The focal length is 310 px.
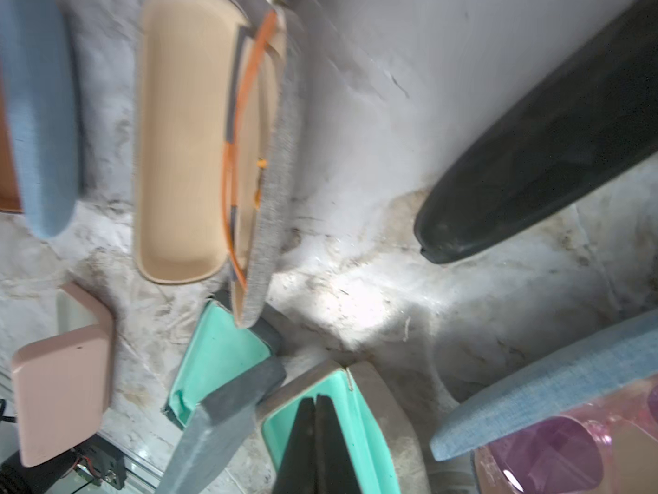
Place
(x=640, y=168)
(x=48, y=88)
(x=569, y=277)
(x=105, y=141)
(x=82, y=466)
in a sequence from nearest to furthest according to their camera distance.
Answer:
(x=640, y=168), (x=569, y=277), (x=48, y=88), (x=105, y=141), (x=82, y=466)

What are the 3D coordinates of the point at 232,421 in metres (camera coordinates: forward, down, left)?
(0.184, 0.095, 0.057)

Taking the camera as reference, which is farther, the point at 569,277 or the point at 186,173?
the point at 186,173

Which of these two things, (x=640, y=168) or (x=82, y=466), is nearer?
(x=640, y=168)

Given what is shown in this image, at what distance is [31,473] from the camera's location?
0.383 m

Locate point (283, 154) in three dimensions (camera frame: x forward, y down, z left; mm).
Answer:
(136, -38, 21)

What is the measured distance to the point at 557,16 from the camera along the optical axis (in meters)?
0.130

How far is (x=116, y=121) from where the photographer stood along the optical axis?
0.730 feet

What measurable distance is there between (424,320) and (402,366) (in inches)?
1.48

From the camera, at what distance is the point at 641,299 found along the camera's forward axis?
0.156 m

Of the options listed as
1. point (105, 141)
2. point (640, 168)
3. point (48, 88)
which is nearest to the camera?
point (640, 168)

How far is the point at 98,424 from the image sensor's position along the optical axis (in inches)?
13.82

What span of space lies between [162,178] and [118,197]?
0.100m

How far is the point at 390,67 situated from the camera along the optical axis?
155 mm

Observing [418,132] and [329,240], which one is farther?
[329,240]

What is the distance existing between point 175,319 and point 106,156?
139 mm

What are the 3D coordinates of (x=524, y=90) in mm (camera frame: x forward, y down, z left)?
(142, -65, -87)

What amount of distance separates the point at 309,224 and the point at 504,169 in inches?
4.72

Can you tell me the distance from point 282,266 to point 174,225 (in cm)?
7.5

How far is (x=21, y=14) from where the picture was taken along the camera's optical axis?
163 mm

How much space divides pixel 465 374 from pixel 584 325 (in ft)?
0.222

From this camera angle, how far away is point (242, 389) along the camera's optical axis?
187 millimetres

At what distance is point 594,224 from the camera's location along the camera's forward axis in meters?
0.151
